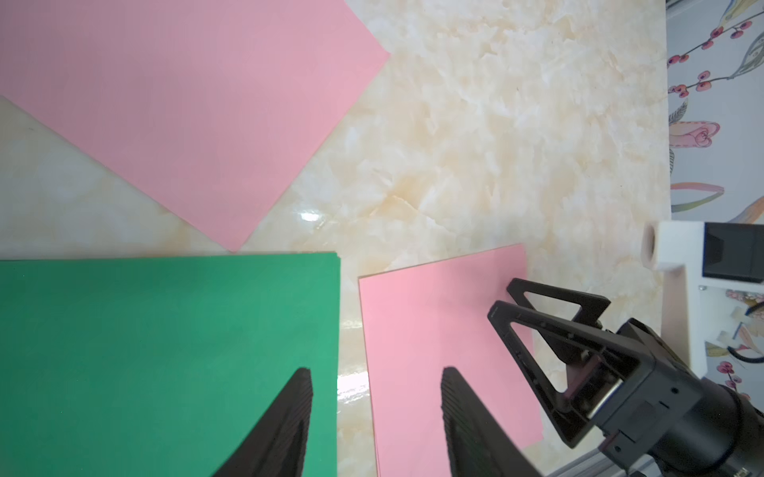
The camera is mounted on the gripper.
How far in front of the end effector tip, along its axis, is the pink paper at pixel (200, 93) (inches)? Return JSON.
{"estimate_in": 4.7}
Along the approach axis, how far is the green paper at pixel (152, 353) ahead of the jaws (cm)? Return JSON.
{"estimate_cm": 4.2}
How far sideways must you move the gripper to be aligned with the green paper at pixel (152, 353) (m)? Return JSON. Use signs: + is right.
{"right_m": -0.126}
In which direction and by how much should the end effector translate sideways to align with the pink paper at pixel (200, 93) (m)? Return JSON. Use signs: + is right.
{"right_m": -0.109}
